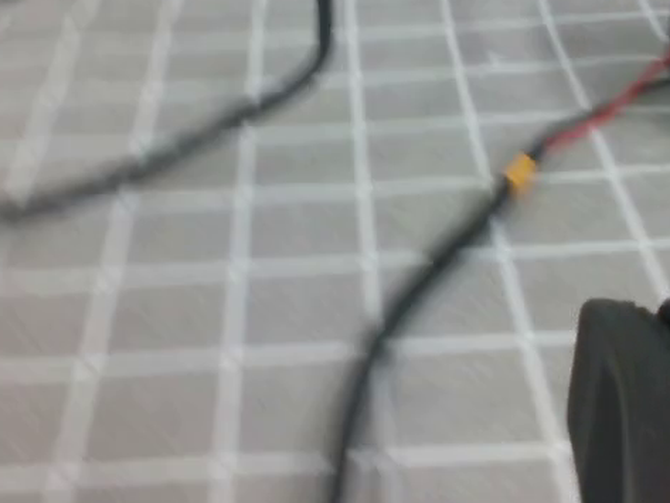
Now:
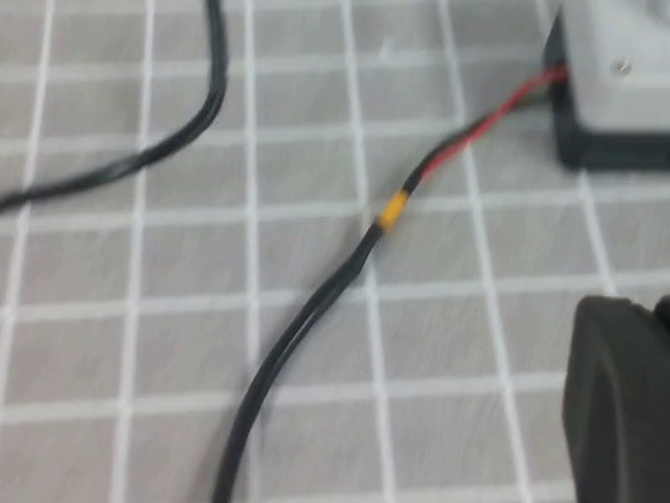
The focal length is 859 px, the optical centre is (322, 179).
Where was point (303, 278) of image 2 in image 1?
[424, 243]
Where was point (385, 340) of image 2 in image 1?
[527, 293]
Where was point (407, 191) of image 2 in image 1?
[532, 157]
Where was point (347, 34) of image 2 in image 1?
[455, 53]
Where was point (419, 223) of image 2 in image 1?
[550, 192]
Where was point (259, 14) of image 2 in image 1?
[364, 43]
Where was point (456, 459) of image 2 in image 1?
hidden
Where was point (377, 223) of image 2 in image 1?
[501, 180]
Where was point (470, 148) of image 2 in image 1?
[599, 131]
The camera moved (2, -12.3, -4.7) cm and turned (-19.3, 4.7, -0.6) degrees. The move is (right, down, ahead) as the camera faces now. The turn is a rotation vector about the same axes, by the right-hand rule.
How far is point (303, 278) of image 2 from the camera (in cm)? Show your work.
Same point in image 1: (424, 243)
Lens distortion: small
With the camera's turn undone = (424, 243) rotated by (19.3, -4.7, 0.6) degrees = (355, -51)
Parallax in y = -51 - 278 = -329 px
Pixels from centre = -51 - 179 = -230 px
Depth = (focal length × move down - pixels from centre × move ahead) / parallax = (859 × (-12.3) - (-230) × (-4.7)) / (-329) = (-10565.7 - 1081) / (-329) = -11646.7 / (-329) = 35.4 cm
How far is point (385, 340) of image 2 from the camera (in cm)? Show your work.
Same point in image 1: (527, 293)
Lens distortion: small
With the camera's turn undone = (527, 293) rotated by (19.3, -4.7, 0.6) degrees = (456, 3)
Parallax in y = 3 - 340 = -337 px
Pixels from centre = 3 - 179 = -176 px
Depth = (focal length × move down - pixels from centre × move ahead) / parallax = (859 × (-12.3) - (-176) × (-4.7)) / (-337) = (-10565.7 - 827.2) / (-337) = -11392.9 / (-337) = 33.8 cm
